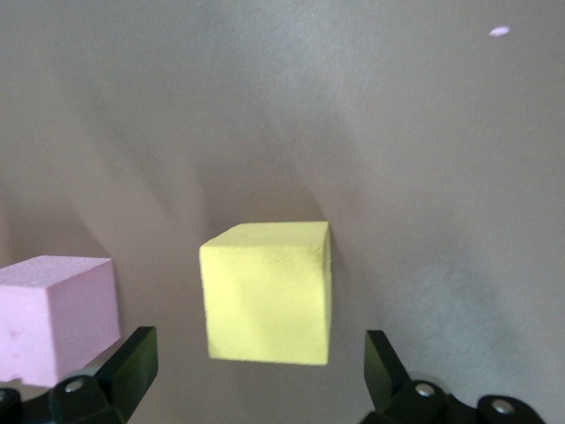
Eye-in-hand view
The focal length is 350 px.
how far away is pixel <142, 415> from the camera in this shot
Answer in inches. Reply in plain English.

It's 10.6 inches away.

What's the length of the vector from pixel <142, 415> to pixel <173, 240>? Answer in inches. Reply in plain English.

About 5.7 inches.

Please compute the straight-line distance between pixel <519, 212> and pixel <167, 108>. Answer in inches. Reply in plain English.

approx 8.7 inches

How far away does pixel <493, 109> sit from the point where this was shot? Answer in inches. Reply in plain English.

About 7.6 inches from the camera.

What depth does the camera see pixel <173, 240> at? Answer in inches. Reply in plain English.

It's about 9.4 inches away.

how far apart pixel <86, 208> and pixel <493, 109>
Answer in inches. Reply in plain English.

approx 10.4 inches

Pick the farther one: pixel <86, 208> or pixel <519, 212>. Reply in plain English.

I'd go with pixel <86, 208>.

